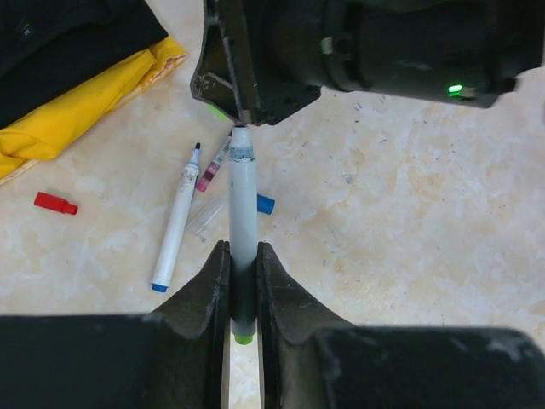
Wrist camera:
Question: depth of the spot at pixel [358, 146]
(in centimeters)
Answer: 38.0 cm

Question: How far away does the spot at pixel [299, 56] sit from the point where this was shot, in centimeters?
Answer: 17.6 cm

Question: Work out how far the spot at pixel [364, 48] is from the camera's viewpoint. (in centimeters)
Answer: 15.2 cm

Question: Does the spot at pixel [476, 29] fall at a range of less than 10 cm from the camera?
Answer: No

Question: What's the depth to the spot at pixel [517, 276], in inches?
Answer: 15.2 in

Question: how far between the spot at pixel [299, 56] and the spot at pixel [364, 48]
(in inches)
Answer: 1.4 in

